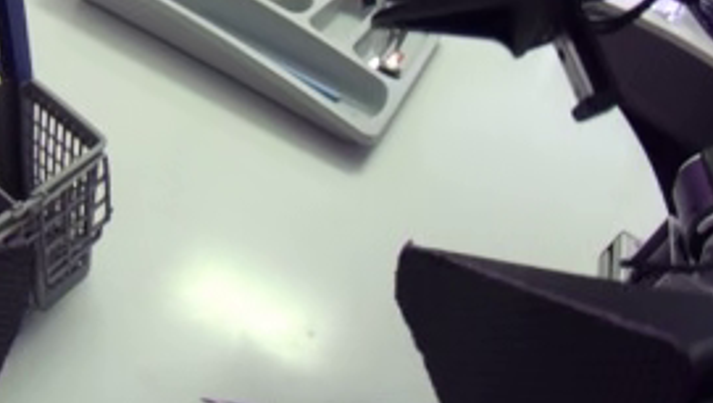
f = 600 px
<question>depth from camera for the spot at pixel (509, 148)
Report lengths in millimeters.</question>
<answer>approximately 614 mm</answer>
<question>Find the distance between the spot at pixel (501, 219) and the camera. Report lengths in millimeters.</question>
<answer>approximately 536 mm</answer>
<question>Work out how far the spot at pixel (501, 359) is from the camera's viewpoint. Report lengths in millimeters.</question>
<answer>approximately 80 mm</answer>
<question>How far does the spot at pixel (330, 262) sit from the spot at pixel (382, 80)? Report lengths in millimeters.</question>
<answer>approximately 201 mm</answer>
